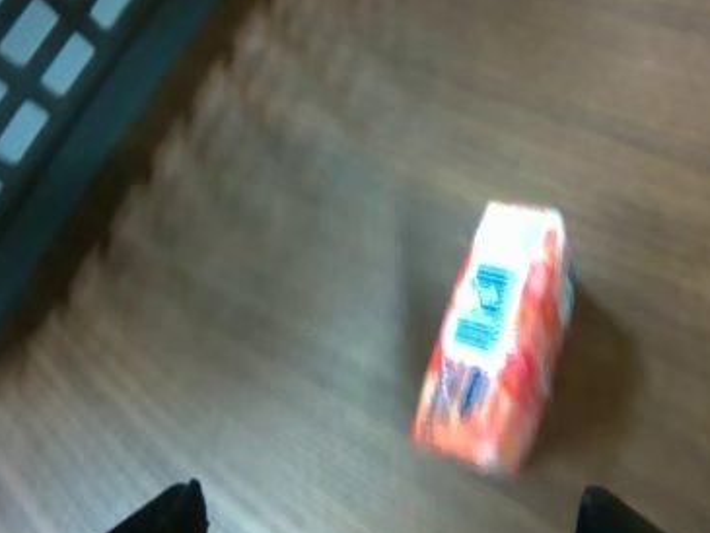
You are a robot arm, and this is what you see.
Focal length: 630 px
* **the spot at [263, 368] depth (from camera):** 258 mm.
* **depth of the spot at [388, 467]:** 224 mm.
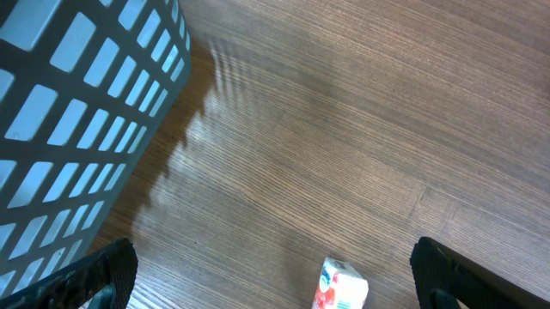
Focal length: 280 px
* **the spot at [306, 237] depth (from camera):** 278 mm.
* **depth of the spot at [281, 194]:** 283 mm.
